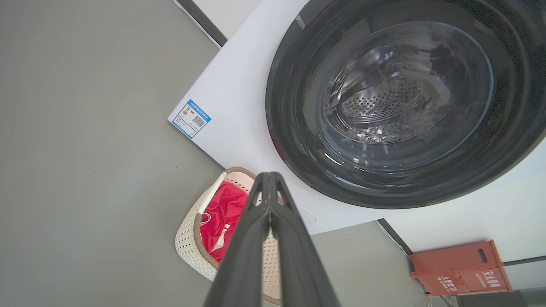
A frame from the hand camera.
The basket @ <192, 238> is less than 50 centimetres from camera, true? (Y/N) Y.
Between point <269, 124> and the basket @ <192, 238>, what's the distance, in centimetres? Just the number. 27.6
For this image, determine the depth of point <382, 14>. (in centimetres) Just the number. 31.1
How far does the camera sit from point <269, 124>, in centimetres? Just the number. 46.8
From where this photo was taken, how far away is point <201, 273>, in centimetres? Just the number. 41.8
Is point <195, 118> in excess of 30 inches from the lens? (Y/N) N.
